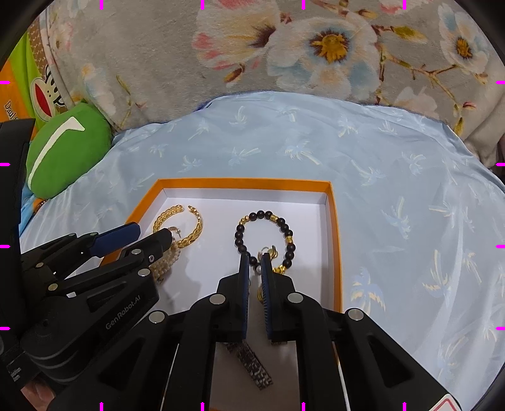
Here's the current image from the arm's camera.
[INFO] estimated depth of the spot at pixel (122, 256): 10.2 centimeters
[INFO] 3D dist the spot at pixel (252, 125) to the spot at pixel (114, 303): 30.8 centimeters
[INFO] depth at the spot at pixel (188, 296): 15.1 centimeters
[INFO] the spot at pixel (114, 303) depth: 6.1 centimeters
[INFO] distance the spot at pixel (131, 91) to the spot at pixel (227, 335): 54.2 centimeters
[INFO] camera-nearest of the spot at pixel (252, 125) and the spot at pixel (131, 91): the spot at pixel (252, 125)
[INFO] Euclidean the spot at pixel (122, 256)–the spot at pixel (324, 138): 28.5 centimeters
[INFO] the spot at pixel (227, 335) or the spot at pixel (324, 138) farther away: the spot at pixel (324, 138)
